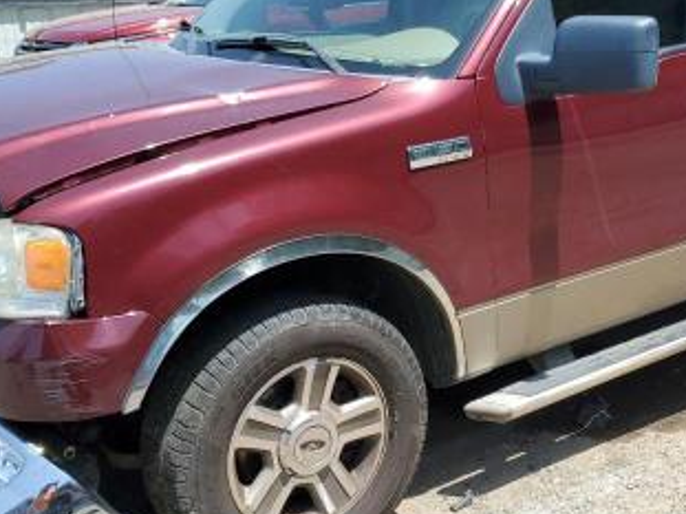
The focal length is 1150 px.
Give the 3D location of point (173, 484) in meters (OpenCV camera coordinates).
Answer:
(-0.44, 0.60, 3.08)

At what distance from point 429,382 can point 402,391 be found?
0.38 meters

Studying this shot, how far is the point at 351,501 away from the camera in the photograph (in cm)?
341

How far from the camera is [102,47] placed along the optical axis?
4.27 m

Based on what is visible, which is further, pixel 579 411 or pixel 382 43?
pixel 579 411

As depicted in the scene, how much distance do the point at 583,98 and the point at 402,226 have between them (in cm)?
77

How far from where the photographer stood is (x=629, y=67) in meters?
3.20

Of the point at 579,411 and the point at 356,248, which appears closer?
the point at 356,248

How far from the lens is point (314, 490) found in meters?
3.36

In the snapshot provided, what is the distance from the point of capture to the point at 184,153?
3.01m

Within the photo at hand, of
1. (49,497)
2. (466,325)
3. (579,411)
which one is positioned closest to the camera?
(49,497)

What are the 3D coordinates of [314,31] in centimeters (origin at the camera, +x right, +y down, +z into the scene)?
(-10, -78, 397)

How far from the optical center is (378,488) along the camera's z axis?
3.46m

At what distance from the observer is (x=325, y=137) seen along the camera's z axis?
10.4 feet

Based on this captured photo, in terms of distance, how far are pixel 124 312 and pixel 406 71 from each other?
3.78ft

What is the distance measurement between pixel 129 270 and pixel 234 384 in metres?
0.43

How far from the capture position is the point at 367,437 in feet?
11.2

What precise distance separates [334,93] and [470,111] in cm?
41

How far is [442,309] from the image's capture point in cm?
347

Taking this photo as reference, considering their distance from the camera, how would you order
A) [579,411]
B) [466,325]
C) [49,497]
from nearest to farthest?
[49,497] < [466,325] < [579,411]

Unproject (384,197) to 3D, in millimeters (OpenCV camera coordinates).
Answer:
(120, -169, 3258)

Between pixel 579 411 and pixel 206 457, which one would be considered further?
pixel 579 411

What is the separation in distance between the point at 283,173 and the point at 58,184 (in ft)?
1.89
